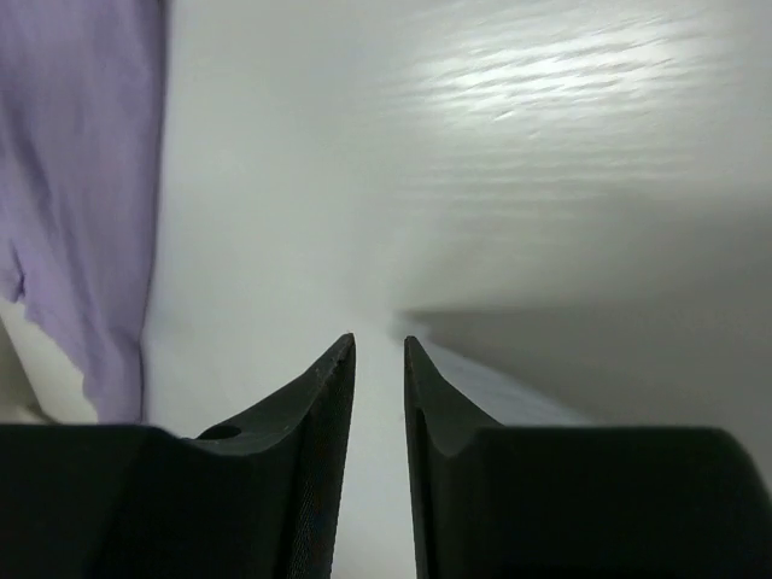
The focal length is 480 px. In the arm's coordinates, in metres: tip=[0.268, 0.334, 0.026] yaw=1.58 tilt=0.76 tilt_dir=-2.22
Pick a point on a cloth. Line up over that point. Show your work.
Cloth: pixel (81, 60)
Spot straight below the gripper: (393, 336)
Offset right in the picture ~ -0.171 m
Offset up in the picture ~ 0.084 m
Picture right, in the arm's axes = (cos(yaw), sin(yaw)) = (cos(1.58), sin(1.58)) = (-0.009, 1.000)
Picture up, in the arm's axes = (-sin(yaw), cos(yaw)) = (-1.000, -0.009)
Move = offset right * picture right + offset up * picture up = -0.171 * (-0.009, 1.000) + 0.084 * (-1.000, -0.009) = (-0.082, -0.172) m
New position = tip + move = (0.268, 0.334) + (-0.082, -0.172) = (0.186, 0.162) m
Length of the move = sqrt((-0.082)**2 + (-0.172)**2) = 0.191 m
Lined up before moving (within 0.02 m)? 0.191 >= 0.02, so no
